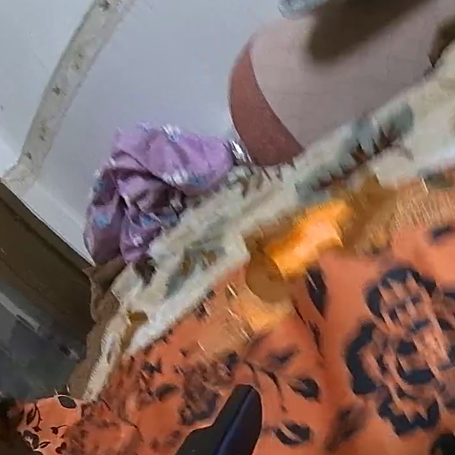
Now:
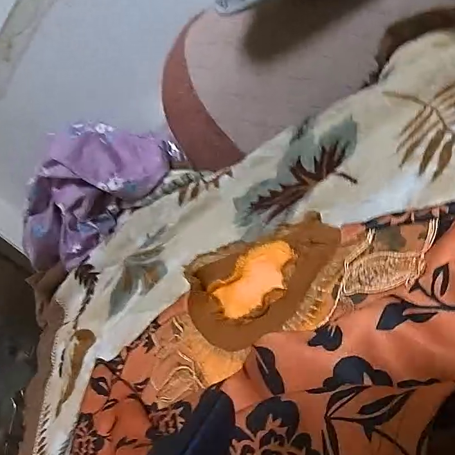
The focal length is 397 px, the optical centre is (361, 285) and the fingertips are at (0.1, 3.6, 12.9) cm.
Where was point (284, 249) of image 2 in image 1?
[341, 206]
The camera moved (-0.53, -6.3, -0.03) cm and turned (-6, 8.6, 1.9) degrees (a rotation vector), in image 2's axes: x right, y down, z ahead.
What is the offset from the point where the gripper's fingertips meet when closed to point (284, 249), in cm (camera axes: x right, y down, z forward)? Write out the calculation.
In image 1: (341, 206)
Lens distortion: small
Corrected for the turn = (341, 206) rotated by (6, -8.6, -1.9) degrees = (275, 161)
Shift in y = 161 − 249 = -88 px
Pixels from centre = 161 − 285 = -124 px
Depth = (focal length × move down − pixels from centre × move ahead) / shift = (397 × (-6.3) − (-124) × (-0.03)) / (-88) = (-2501.1 − 3.72) / (-88) = -2504.82 / (-88) = 28.5 cm
Right of the camera = (x − centre x) × depth / focal length = (284 − 361) × 28.5 / 397 = -5.5 cm
Down from the camera = (y − centre y) × depth / focal length = (249 − 285) × 28.5 / 397 = -2.6 cm
From the fingertips = (right, down, depth) − fingertips = (-5.5, -2.6, 28.5) − (0.1, 3.6, 12.9) = (-5.6, -6.2, 15.6) cm
Between the fingers? no
